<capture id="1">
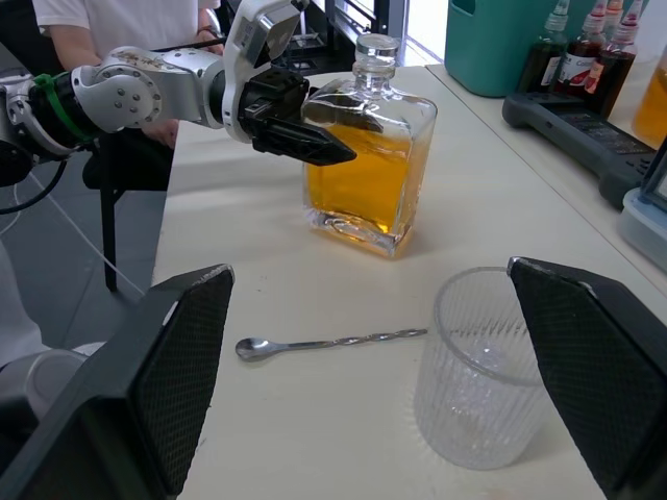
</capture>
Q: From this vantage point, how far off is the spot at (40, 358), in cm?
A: 40.0cm
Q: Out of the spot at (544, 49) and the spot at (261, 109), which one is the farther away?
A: the spot at (544, 49)
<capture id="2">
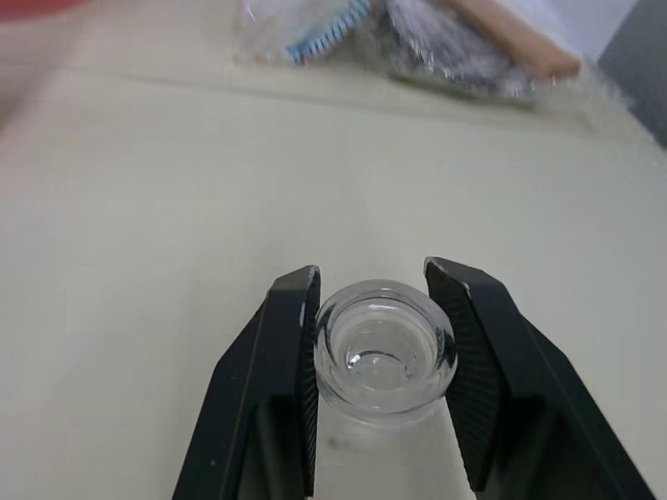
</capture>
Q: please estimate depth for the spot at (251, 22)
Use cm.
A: 24.6cm
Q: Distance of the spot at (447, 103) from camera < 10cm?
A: no
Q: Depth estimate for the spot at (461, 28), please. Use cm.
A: 29.6cm
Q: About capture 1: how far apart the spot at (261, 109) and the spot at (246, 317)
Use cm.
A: 15.5cm
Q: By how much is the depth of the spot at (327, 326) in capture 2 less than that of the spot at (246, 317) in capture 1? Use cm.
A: 21.8cm
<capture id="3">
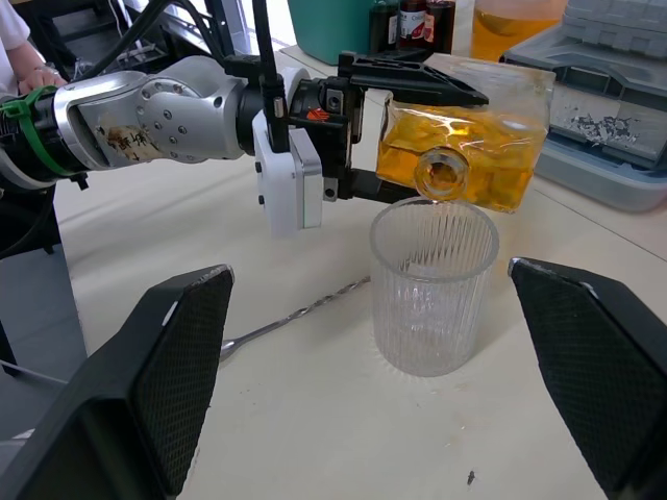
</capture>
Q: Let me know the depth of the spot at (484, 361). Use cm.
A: 26.2cm
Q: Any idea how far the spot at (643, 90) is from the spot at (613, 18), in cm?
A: 8.0cm
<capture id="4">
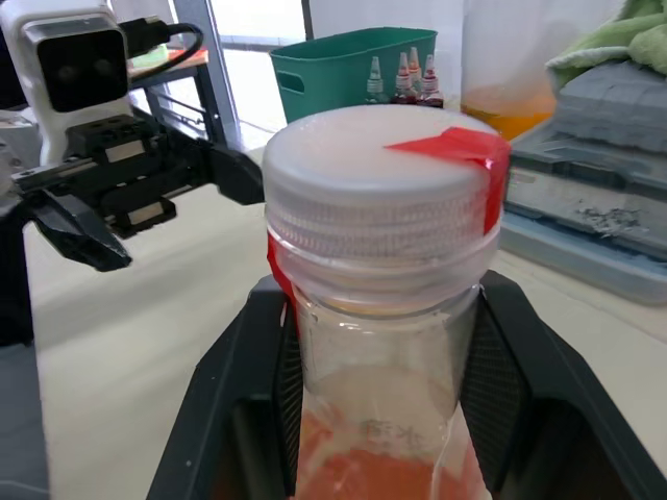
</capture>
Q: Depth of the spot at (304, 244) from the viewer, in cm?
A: 6.1cm
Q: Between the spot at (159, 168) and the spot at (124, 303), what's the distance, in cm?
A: 21.7cm
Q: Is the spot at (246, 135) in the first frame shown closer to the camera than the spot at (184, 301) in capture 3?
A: no
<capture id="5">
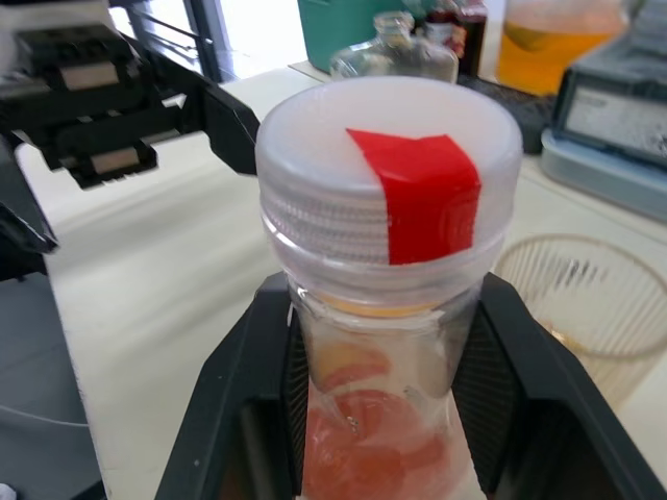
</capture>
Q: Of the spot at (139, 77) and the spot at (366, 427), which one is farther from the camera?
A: the spot at (139, 77)
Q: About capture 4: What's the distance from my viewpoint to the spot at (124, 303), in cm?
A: 38.6cm
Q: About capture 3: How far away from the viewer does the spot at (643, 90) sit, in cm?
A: 30.3cm
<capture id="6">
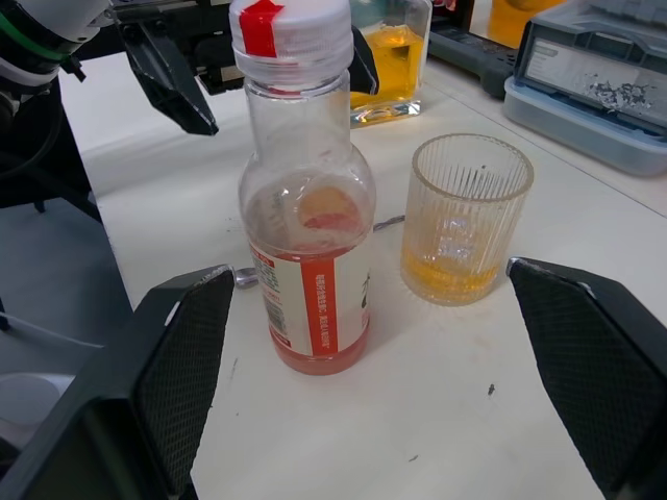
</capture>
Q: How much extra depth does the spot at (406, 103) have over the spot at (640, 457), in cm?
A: 37.9cm
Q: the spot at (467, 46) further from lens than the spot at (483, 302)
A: yes
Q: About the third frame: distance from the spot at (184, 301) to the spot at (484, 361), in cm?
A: 23.5cm
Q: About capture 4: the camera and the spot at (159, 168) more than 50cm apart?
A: no
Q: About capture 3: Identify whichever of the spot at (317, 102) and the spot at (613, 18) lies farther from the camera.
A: the spot at (613, 18)
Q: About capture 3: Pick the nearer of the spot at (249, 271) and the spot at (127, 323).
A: the spot at (127, 323)
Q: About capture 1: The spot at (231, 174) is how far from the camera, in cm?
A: 44.3cm
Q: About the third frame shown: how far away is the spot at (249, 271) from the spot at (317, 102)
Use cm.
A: 15.5cm
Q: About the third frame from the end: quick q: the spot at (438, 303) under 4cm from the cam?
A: no
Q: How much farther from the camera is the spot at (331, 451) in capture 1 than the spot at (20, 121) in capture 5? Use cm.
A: 8.6cm
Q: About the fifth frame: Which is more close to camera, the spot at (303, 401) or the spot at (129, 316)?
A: the spot at (303, 401)
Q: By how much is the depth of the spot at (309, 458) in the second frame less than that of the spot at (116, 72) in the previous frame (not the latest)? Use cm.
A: 8.9cm
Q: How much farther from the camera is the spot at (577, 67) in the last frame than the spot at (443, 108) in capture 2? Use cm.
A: 9.0cm
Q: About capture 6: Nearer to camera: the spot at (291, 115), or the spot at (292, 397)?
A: the spot at (291, 115)
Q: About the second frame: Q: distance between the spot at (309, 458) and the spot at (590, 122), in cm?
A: 35.1cm
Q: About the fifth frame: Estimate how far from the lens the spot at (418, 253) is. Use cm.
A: 5.5cm
